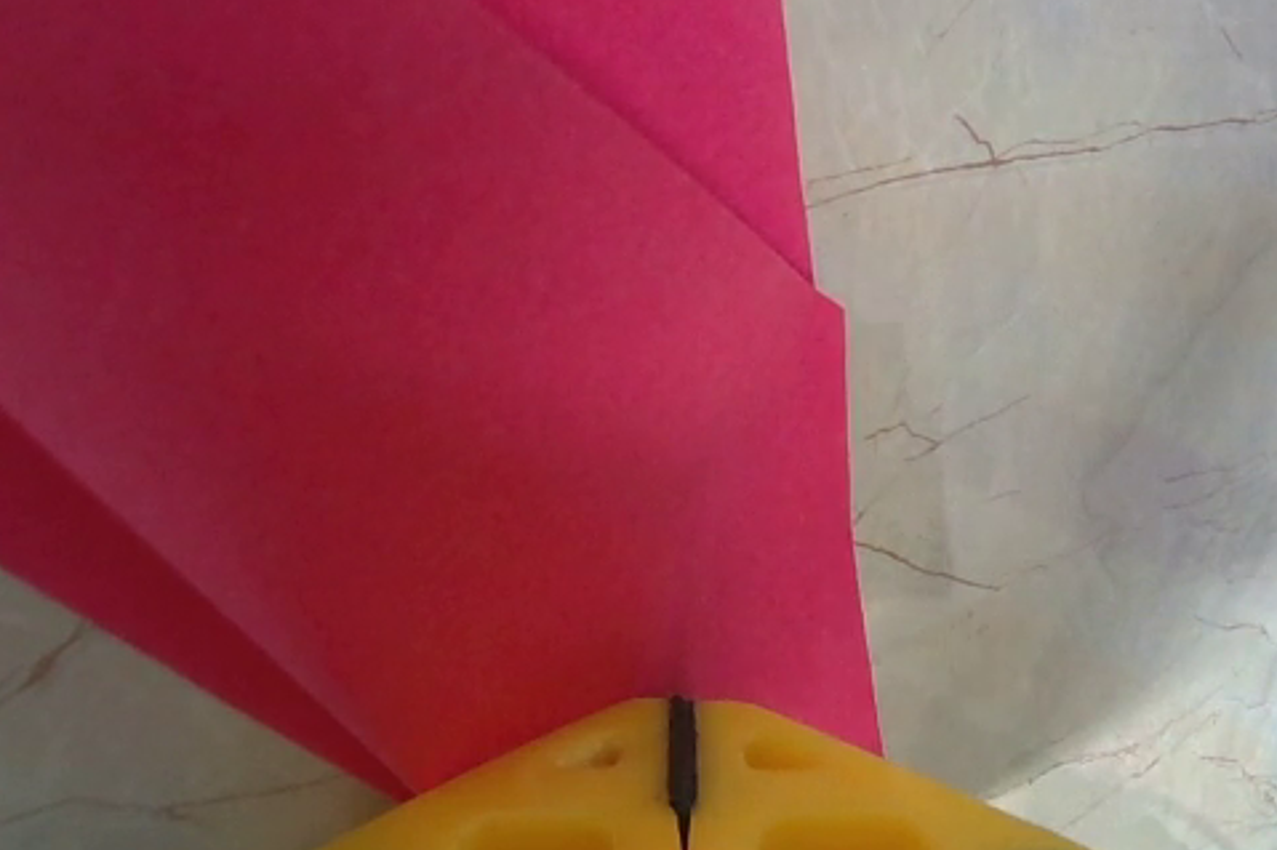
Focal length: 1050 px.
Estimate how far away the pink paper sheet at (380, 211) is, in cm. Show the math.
True size ~ 3.9 cm
Opposite edges: (107, 512), (530, 46)
Size in the image = sqrt((530 - 107)**2 + (512 - 46)**2) = 629 px
Distance = focal length * true size / size in the image = 1050 * 3.9 / 629 = 6.5 cm
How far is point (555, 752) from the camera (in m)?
0.079
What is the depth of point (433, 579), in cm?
7.5
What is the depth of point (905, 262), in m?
0.099
